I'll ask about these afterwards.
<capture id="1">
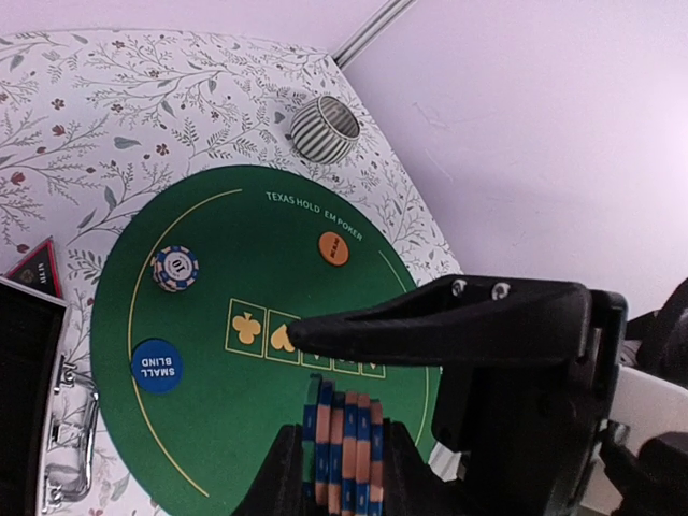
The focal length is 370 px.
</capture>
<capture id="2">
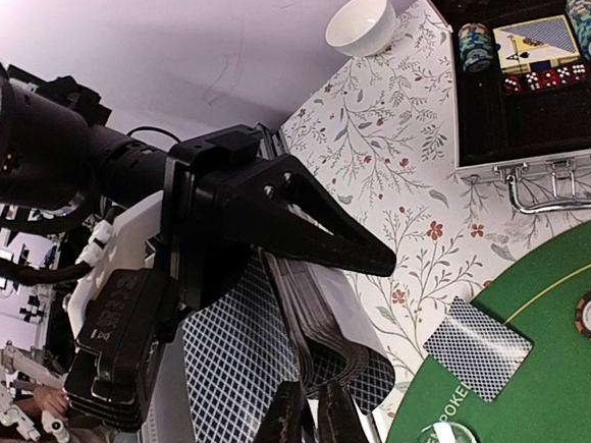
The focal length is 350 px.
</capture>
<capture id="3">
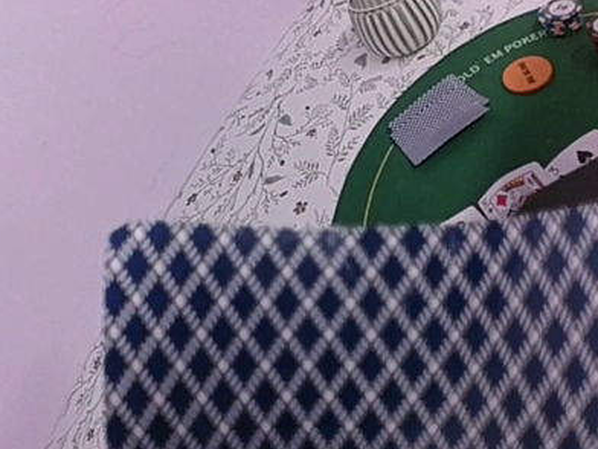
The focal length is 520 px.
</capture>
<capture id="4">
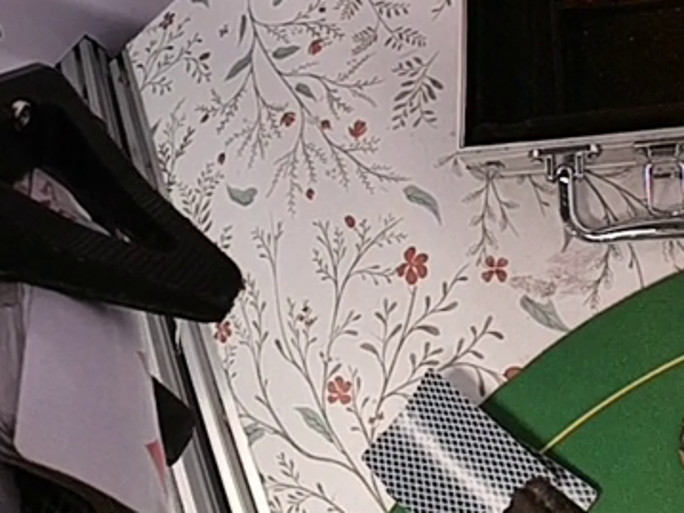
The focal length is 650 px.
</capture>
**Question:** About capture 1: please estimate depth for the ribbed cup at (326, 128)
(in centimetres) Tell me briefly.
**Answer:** It's about 48.6 cm away.

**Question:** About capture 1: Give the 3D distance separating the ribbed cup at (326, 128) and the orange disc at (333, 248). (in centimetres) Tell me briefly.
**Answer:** 16.7 cm

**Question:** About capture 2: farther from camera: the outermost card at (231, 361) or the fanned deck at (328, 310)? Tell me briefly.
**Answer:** The outermost card is more distant.

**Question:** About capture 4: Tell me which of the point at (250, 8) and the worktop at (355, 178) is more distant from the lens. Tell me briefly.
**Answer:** The point at (250, 8) is farther.

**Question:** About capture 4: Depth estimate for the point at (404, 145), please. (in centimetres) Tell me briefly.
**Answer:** The point at (404, 145) sits about 37.4 cm away.

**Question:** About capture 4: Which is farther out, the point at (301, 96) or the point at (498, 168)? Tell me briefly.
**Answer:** The point at (301, 96) lies farther out.

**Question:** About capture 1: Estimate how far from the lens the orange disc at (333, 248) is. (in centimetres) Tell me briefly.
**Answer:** It's roughly 49.7 cm from the lens.

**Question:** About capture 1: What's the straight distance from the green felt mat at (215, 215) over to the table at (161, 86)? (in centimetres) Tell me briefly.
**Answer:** About 20.4 cm.

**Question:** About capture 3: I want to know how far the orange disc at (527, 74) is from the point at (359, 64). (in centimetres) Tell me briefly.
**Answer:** roughly 22.6 cm

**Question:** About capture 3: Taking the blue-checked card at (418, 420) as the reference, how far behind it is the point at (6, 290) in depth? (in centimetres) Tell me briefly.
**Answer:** I'd say 48.7 cm.

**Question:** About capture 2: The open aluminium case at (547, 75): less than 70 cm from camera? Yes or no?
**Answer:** yes

